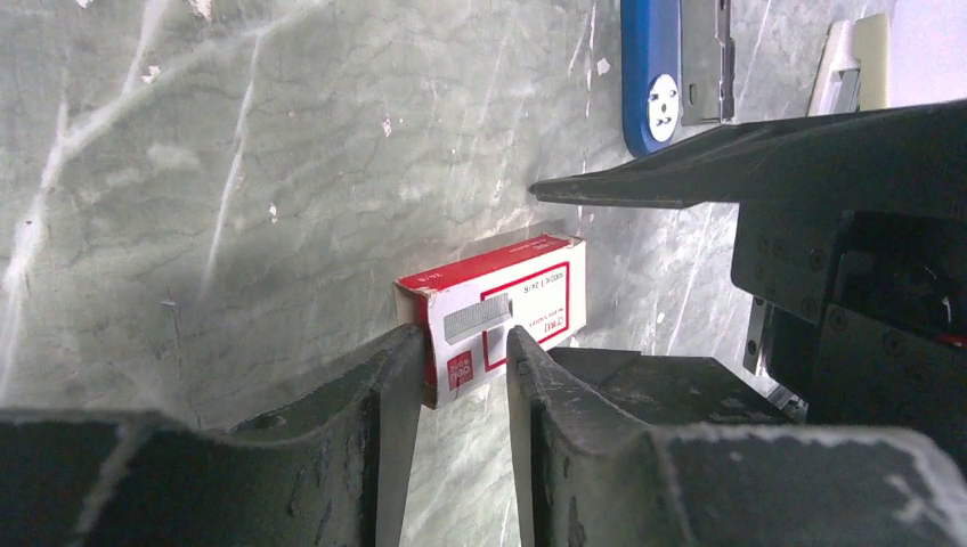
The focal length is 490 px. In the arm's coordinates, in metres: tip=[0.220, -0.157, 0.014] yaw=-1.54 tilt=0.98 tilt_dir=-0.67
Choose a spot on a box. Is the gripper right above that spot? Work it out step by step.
Box: at (514, 285)
Going straight down, the gripper lands at: (461, 334)
Gap right in the picture ~ 0.022 m
Gap up in the picture ~ 0.012 m
Picture right, in the arm's axes = (cos(yaw), sin(yaw)) = (cos(-1.54), sin(-1.54)) = (0.031, -1.000)
Picture up, in the arm's axes = (-sin(yaw), cos(yaw)) = (1.000, 0.031)
Move = gap right * picture right + gap up * picture up = 0.022 * (0.031, -1.000) + 0.012 * (1.000, 0.031) = (0.013, -0.022) m
Target = tip + move = (0.220, -0.157) + (0.013, -0.022) = (0.233, -0.179) m
Length of the move = sqrt(0.013**2 + (-0.022)**2) = 0.026 m
Lined up (within 0.02 m)? 0.026 >= 0.02, so no
